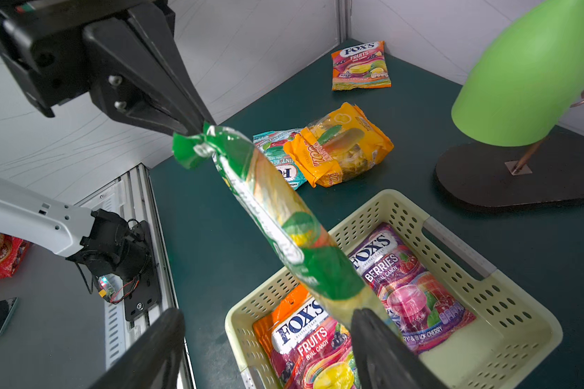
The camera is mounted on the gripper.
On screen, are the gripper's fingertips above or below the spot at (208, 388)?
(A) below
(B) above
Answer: (B) above
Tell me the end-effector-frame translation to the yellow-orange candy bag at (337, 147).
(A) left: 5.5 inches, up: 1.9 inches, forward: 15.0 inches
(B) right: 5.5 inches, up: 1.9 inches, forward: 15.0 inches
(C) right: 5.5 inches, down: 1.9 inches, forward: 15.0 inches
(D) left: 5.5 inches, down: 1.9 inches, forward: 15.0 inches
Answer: (C) right: 5.5 inches, down: 1.9 inches, forward: 15.0 inches
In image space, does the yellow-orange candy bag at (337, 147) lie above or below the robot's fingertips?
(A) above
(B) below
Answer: (A) above
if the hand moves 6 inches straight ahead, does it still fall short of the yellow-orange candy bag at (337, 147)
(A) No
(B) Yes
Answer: (B) Yes
